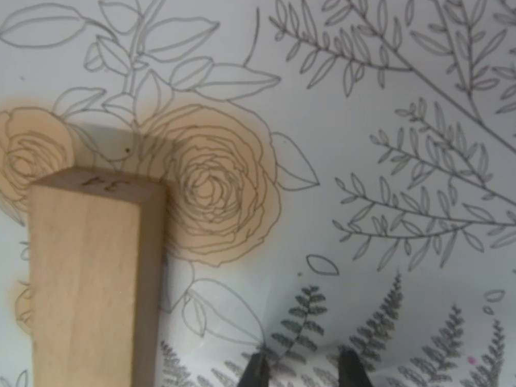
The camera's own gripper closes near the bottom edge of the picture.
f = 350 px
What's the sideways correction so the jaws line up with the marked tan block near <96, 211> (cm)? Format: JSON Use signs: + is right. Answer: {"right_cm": -4.4}
